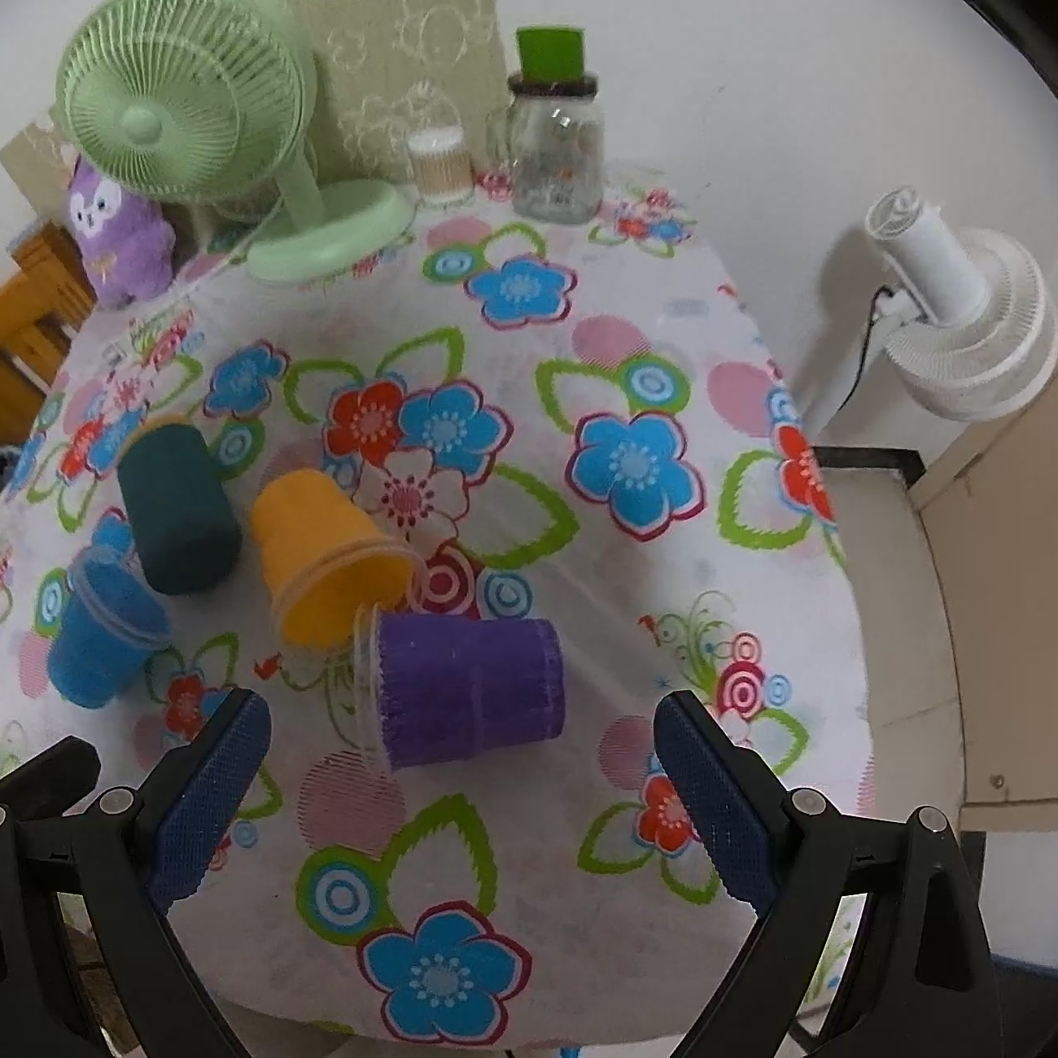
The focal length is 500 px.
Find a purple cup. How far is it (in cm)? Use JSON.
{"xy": [465, 688], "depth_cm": 18.1}
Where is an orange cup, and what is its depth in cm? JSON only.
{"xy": [325, 561], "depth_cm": 19.7}
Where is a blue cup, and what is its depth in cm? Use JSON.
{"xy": [103, 640], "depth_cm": 22.0}
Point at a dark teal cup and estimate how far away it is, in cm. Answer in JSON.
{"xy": [176, 508], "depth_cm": 25.1}
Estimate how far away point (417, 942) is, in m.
0.194
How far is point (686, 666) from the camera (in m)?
0.228
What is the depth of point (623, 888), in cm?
19.2
